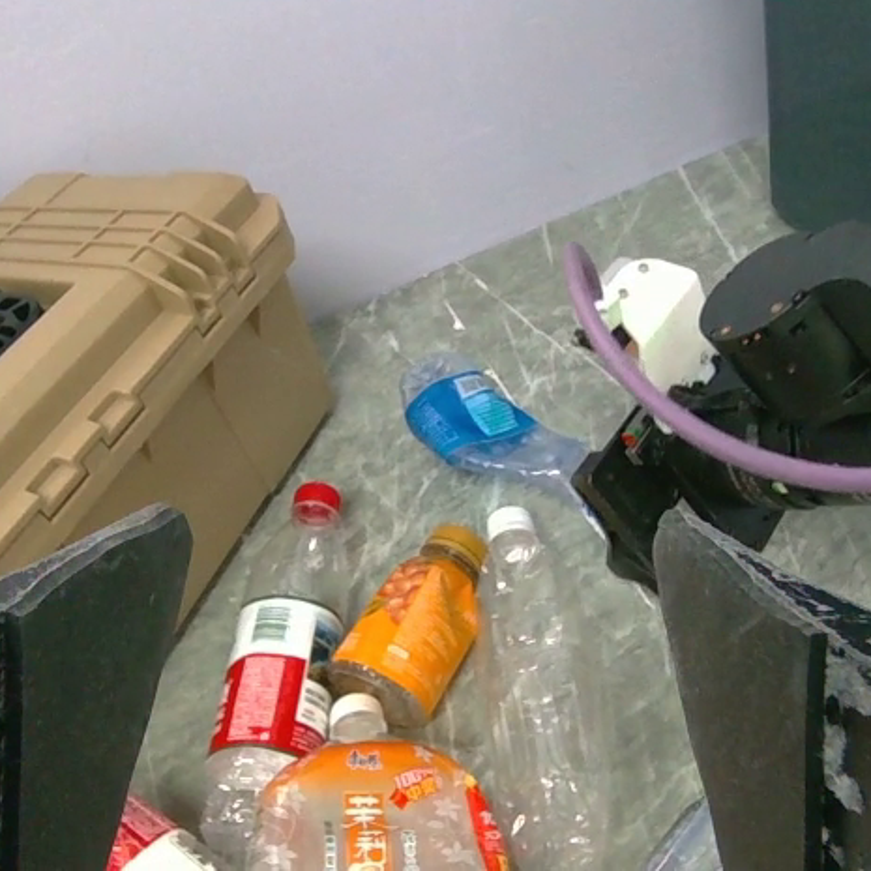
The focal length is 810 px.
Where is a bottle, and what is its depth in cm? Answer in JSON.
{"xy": [270, 729], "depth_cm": 41.8}
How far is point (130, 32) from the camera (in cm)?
57.5
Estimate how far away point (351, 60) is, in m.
0.637
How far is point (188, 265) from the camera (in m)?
0.473
